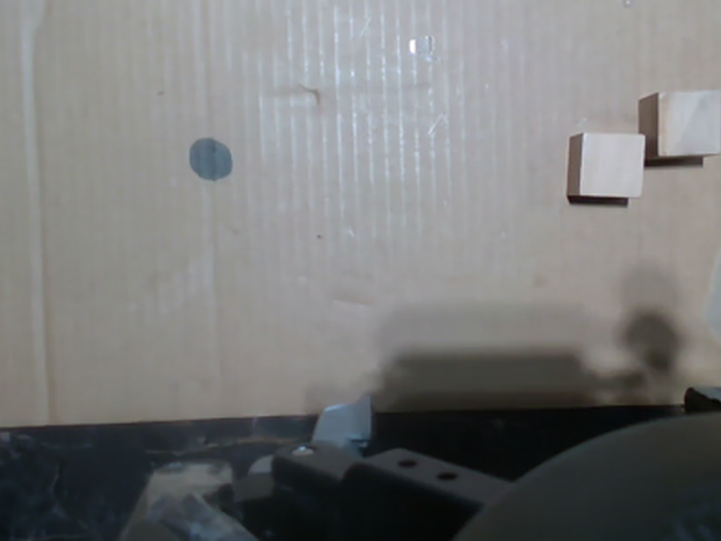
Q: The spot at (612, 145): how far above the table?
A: 0.029 m
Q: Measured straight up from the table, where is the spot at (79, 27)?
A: 0.000 m
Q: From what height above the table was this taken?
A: 0.417 m
